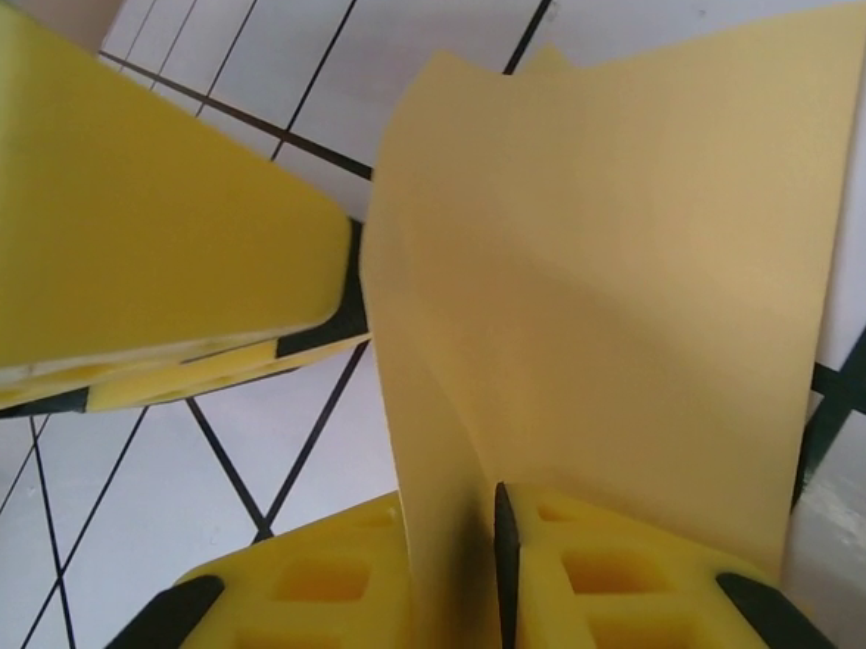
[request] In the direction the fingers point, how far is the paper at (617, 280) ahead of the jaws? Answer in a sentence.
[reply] Along the tool axis, the paper at (617, 280) sits beyond the tool tip by 1.2 inches.
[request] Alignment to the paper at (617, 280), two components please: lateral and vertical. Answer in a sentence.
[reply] For a straight-on approach to the paper at (617, 280), shift the end effector 1.1 inches to the right and 1.1 inches up.
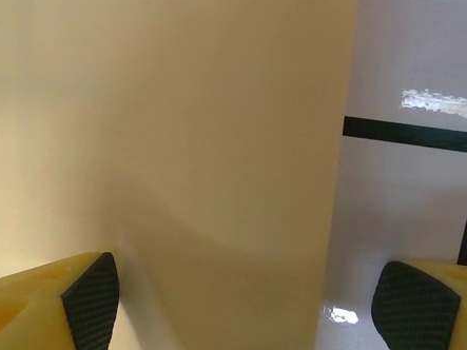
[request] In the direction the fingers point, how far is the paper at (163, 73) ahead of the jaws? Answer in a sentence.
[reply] Along the tool axis, the paper sits beyond the tool tip by 0.3 inches.
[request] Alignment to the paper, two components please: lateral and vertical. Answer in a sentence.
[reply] For a straight-on approach to the paper, shift the end effector 0.7 inches to the left and 1.8 inches up.
